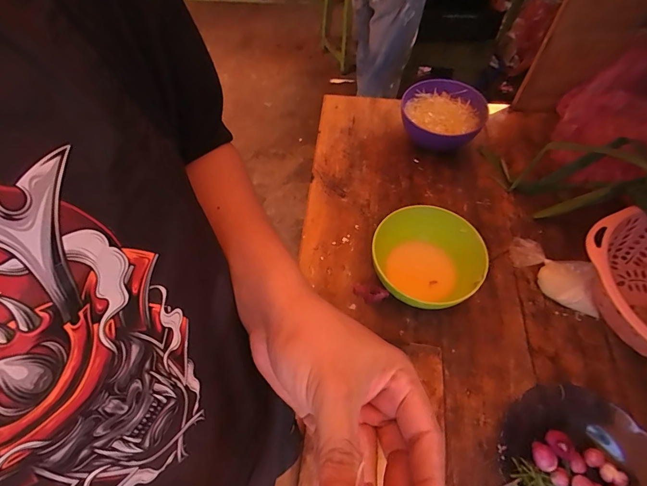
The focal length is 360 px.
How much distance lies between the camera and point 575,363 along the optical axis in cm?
47.6

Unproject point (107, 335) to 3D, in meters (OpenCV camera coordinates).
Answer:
(-0.098, 0.042, 0.165)

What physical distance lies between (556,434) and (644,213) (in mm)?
318

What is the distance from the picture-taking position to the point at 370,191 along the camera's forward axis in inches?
25.11

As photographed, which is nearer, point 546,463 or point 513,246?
point 546,463

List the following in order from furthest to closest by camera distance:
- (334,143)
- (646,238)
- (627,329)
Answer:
1. (334,143)
2. (646,238)
3. (627,329)

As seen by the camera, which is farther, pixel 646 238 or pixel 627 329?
pixel 646 238

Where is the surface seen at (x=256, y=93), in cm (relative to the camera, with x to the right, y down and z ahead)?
(-37.1, -82.6, 201.1)

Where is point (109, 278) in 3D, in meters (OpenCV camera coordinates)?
(-0.097, 0.016, 0.164)

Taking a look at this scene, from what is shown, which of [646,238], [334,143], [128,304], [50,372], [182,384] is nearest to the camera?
[50,372]

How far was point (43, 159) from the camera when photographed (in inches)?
5.40

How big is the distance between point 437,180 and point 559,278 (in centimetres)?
24.5

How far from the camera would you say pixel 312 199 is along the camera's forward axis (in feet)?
2.118

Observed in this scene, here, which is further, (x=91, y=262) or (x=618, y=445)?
(x=618, y=445)

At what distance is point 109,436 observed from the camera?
0.558ft

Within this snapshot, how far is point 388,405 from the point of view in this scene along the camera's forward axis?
21.5 centimetres

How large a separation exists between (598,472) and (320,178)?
55.3cm

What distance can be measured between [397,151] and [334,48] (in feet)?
5.284

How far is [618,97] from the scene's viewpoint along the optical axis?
22.15 inches

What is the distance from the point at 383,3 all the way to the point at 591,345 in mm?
1059

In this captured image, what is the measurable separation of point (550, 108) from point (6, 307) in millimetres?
846

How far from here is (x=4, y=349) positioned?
12.9 cm

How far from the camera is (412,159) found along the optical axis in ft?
2.212
